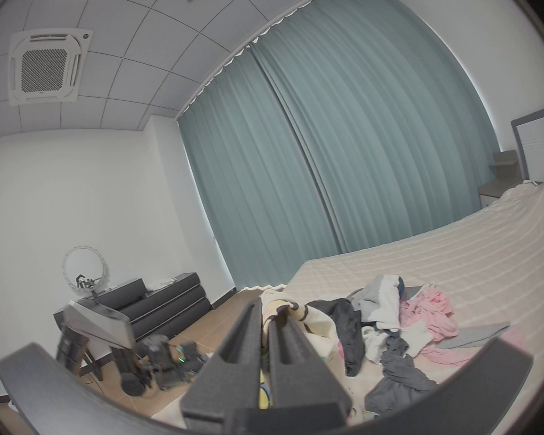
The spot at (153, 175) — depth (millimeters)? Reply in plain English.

Measured from the camera, the spot at (153, 175) is 2040 mm away.

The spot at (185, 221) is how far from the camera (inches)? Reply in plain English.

Relative to the camera, the spot at (185, 221) sits at a depth of 78.3 in.

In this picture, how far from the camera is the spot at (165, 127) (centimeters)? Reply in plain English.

The spot at (165, 127) has a depth from the camera of 204.2 cm.

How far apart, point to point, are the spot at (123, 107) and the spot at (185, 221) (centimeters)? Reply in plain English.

The real-world distance between the spot at (123, 107) and the spot at (185, 221) is approximately 183.1 cm.

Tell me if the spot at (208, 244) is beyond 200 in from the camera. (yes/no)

no

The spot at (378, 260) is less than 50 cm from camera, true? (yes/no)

no

